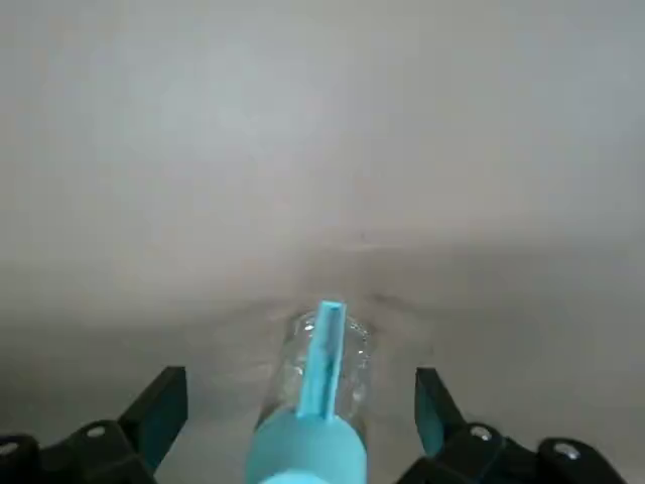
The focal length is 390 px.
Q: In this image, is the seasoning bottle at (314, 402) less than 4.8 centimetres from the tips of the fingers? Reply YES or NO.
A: NO
